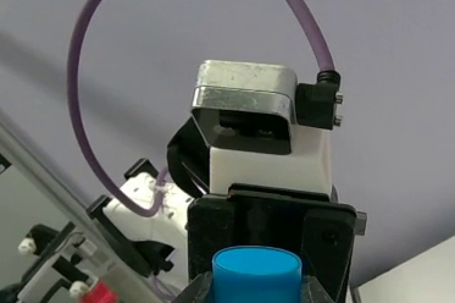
1. How much space is there between your fingertips and the blue cylindrical cap at 256,279?
0.8in
